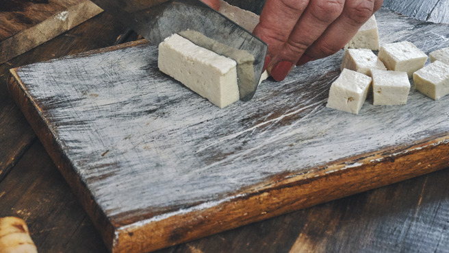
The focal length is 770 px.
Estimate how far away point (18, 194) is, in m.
0.32
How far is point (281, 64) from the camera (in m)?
0.36
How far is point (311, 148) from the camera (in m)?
0.33
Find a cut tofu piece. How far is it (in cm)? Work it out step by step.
Pixel: (200, 70)
Edge pixels: (159, 44), (238, 94)
Span in the image = √((238 − 159)² + (94 − 44)²) = 93 px
True span ≈ 4.3 cm
Distance from the camera = focal length × true span ÷ span in the image = 770 × 4.3 ÷ 93 = 35.6 cm
